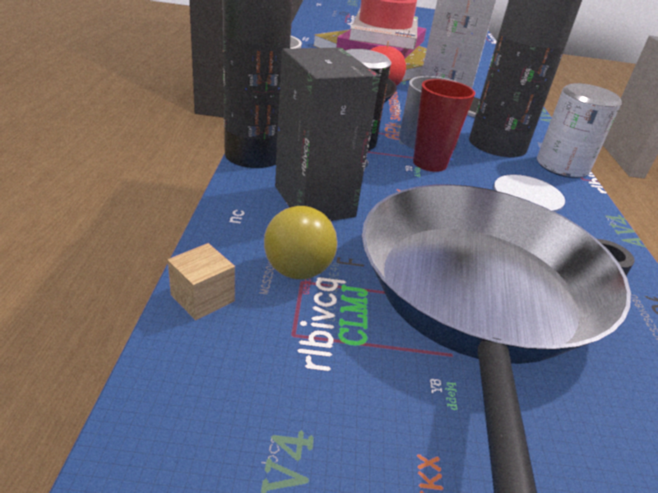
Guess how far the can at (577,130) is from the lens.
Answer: 681 mm.
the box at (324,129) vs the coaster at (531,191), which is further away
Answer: The coaster.
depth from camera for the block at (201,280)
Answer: 411 mm.
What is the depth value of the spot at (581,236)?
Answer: 524 mm.
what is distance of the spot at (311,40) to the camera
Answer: 1136 mm.
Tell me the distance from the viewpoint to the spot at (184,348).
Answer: 404 mm.
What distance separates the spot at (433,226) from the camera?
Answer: 571 mm.
